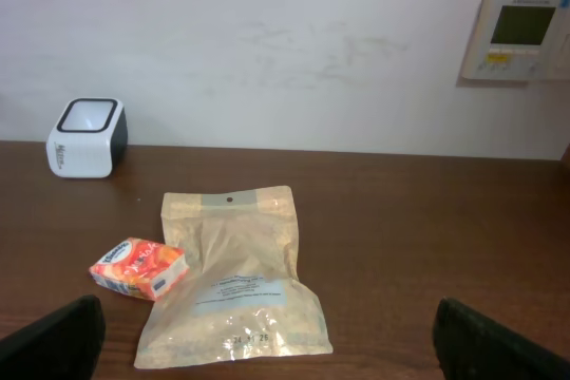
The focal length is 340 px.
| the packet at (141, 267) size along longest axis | 3.0 inches |
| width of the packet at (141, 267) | 2.0 inches |
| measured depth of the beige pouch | 10.4 inches |
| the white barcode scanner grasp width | 4.6 inches |
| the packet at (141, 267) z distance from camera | 11.9 inches |
